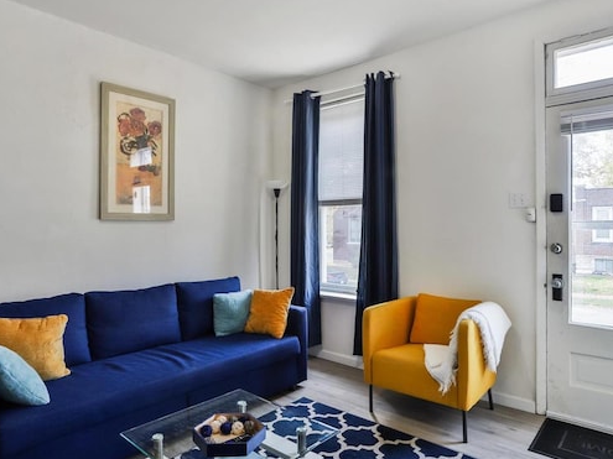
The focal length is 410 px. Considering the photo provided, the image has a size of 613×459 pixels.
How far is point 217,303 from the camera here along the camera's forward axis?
3328 mm

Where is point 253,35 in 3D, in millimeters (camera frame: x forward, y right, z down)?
(3208, -414, -1511)

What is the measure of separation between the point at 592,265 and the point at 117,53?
146 inches

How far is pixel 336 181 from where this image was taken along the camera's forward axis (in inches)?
156

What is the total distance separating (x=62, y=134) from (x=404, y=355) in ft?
9.27

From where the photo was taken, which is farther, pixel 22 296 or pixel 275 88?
pixel 275 88

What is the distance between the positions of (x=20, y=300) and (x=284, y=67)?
9.32ft

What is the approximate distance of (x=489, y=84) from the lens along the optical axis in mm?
3042

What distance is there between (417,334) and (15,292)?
2782 mm

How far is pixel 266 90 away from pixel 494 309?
3.12 m

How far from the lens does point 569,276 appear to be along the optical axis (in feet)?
8.87

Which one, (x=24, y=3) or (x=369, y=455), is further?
(x=24, y=3)

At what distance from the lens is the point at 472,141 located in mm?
3122

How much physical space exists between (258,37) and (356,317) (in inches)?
97.4

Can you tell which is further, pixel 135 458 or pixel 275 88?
pixel 275 88

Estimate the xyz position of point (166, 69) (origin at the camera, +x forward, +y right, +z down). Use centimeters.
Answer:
(354, -120, -137)

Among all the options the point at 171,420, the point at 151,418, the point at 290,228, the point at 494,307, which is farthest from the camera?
the point at 290,228

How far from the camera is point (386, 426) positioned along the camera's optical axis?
2652mm

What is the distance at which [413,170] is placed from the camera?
343 cm

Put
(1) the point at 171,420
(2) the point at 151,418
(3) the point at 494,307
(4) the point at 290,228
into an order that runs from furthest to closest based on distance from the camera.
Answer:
(4) the point at 290,228 > (3) the point at 494,307 > (2) the point at 151,418 > (1) the point at 171,420

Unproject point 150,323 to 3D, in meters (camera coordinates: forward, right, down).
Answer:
(2.95, -1.12, 0.67)

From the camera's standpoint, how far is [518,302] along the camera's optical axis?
9.52 ft

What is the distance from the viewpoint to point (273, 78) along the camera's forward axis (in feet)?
13.6
